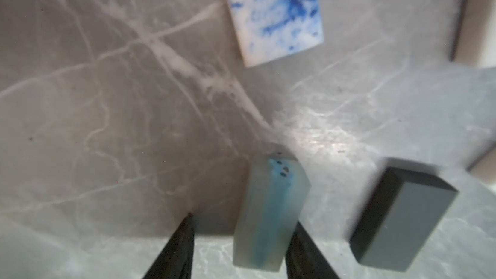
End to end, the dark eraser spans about five centimetres.
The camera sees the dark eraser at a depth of eight centimetres.
